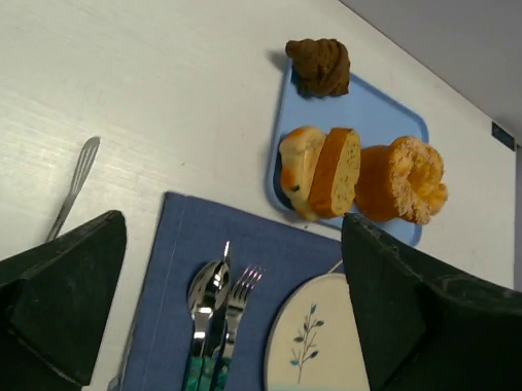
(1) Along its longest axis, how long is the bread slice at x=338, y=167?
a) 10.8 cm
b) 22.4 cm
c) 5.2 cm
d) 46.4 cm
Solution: a)
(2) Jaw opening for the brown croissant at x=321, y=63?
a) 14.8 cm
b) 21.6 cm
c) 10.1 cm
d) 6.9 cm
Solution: d)
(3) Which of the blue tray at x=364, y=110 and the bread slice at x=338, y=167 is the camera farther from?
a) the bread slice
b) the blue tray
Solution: b)
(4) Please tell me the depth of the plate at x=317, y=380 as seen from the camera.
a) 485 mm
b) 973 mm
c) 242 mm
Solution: a)
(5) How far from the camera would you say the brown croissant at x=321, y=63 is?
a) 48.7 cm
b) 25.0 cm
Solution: a)
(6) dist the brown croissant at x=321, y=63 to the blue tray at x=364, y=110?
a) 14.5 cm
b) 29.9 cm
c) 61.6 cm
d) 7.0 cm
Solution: a)
